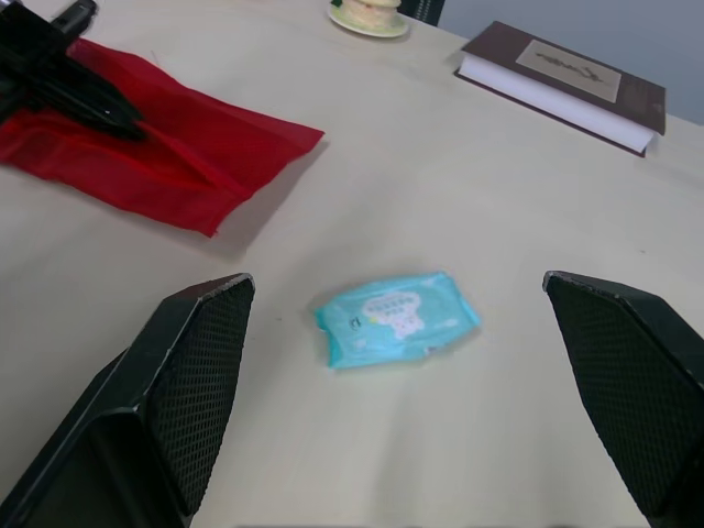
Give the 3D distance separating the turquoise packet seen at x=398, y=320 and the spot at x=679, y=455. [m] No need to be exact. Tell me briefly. Straight line: 0.20 m.
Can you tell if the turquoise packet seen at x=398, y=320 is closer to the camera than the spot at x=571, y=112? Yep
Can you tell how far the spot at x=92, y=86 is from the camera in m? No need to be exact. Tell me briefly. Roughly 0.29 m.
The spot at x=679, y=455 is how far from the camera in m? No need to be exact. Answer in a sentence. The depth is 0.06 m.
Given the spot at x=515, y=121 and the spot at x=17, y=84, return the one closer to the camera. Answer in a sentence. The spot at x=17, y=84 is closer.
